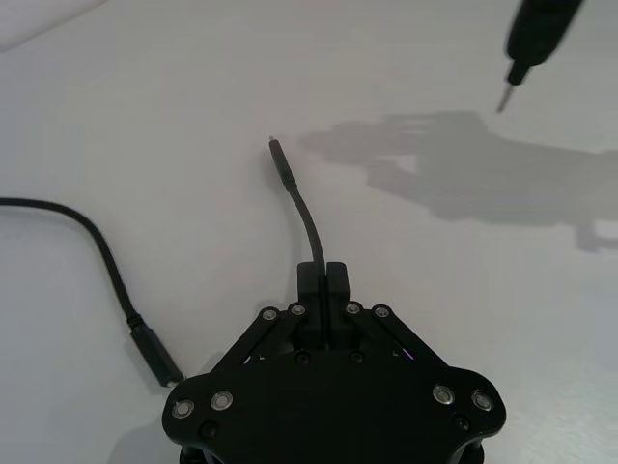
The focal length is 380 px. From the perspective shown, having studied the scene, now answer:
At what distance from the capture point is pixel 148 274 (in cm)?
20.2

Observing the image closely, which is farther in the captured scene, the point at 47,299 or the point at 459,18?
the point at 459,18

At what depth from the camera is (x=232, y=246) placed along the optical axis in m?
0.21

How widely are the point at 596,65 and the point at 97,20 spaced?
489 millimetres

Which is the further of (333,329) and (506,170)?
(506,170)

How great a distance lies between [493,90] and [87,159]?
0.31m

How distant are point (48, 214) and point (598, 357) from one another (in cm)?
30.2

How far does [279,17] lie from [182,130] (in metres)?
0.20

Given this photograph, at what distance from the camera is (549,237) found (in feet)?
0.68

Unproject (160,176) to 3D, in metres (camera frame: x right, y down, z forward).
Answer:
(-0.097, -0.038, 0.250)

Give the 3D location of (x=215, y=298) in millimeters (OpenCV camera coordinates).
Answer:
(-47, 33, 192)

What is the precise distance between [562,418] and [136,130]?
0.999 ft

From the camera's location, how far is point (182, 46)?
1.199ft

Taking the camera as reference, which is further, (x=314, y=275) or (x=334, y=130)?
(x=334, y=130)

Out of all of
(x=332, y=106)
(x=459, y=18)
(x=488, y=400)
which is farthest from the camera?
(x=459, y=18)

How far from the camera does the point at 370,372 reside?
0.11m

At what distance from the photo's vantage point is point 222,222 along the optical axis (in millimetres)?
222

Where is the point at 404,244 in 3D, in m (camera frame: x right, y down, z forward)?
(0.052, 0.006, 0.208)

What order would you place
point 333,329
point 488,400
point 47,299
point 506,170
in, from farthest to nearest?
1. point 506,170
2. point 47,299
3. point 333,329
4. point 488,400

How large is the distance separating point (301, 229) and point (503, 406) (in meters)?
0.14

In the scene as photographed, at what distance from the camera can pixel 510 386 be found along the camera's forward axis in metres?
0.16

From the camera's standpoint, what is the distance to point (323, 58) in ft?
1.12

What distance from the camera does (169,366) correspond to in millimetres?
167
